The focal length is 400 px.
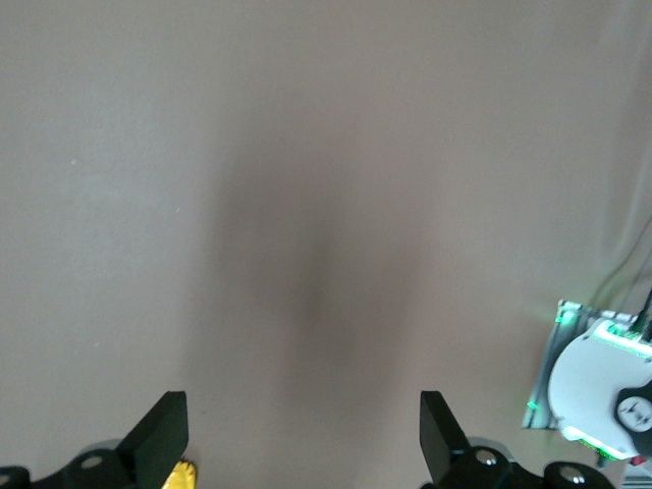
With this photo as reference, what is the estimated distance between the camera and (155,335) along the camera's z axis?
0.379 meters

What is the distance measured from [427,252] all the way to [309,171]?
174 mm

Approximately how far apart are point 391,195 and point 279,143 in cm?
13.8

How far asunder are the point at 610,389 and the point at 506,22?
0.474 meters

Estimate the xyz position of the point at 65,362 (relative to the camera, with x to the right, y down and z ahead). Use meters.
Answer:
(-0.239, 0.103, 0.355)

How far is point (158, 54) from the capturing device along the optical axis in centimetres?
34.8

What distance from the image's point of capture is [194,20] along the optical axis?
13.93 inches

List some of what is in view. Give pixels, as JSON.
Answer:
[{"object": "car", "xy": [183, 477]}]

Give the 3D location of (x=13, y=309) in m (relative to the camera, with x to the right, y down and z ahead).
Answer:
(-0.271, 0.052, 0.336)

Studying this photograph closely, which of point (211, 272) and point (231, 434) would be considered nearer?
point (211, 272)

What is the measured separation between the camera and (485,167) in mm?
487

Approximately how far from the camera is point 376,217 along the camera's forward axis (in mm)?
444

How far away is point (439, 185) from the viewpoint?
0.468 metres

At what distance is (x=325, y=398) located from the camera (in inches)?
17.85

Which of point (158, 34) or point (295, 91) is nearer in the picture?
point (158, 34)

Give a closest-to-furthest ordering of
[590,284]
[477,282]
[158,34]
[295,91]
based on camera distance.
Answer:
[158,34]
[295,91]
[477,282]
[590,284]

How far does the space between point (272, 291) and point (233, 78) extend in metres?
0.213

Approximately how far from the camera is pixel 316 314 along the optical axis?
0.435 metres
